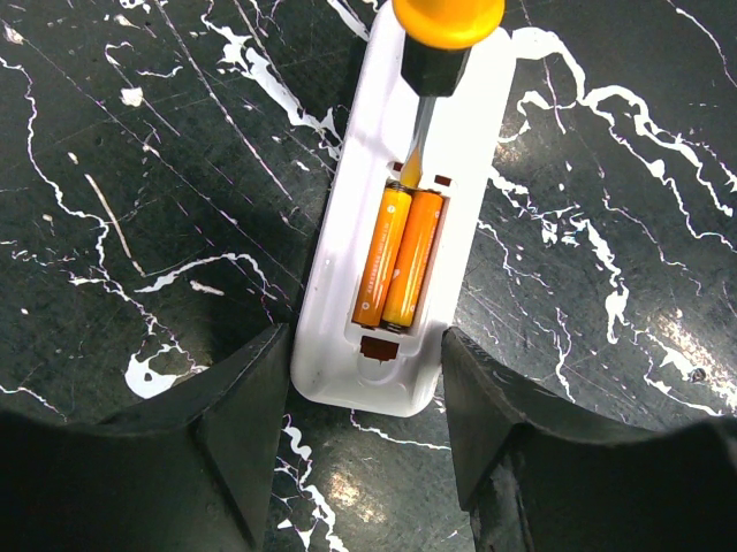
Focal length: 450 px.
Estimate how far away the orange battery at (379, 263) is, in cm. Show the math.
Physical size: about 4.4 cm
Opposite edges: (363, 324), (400, 186)
Apparent size = sqrt((400 - 363)^2 + (324 - 186)^2) = 143 px
Depth = focal length * physical size / apparent size = 450 * 4.4 / 143 = 13.8 cm
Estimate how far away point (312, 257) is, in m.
0.154
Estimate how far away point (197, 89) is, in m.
0.144
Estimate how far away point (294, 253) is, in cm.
15.3
